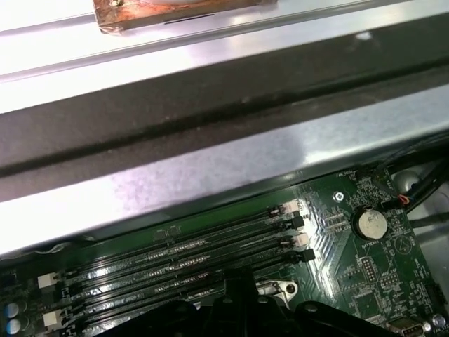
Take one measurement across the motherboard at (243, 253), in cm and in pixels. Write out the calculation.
True span: about 24.2 cm
Edge pixels: (55, 253), (421, 253)
Span in the image = 421 - 55 = 366 px
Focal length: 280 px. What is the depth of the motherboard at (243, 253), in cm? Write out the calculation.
Depth = focal length * true span / span in the image = 280 * 24.2 / 366 = 18.5 cm
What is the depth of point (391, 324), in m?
0.18
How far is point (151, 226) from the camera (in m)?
0.18
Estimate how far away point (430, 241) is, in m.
0.21
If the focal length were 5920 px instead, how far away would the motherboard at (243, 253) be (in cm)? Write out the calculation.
Depth = focal length * true span / span in the image = 5920 * 24.2 / 366 = 391.4 cm
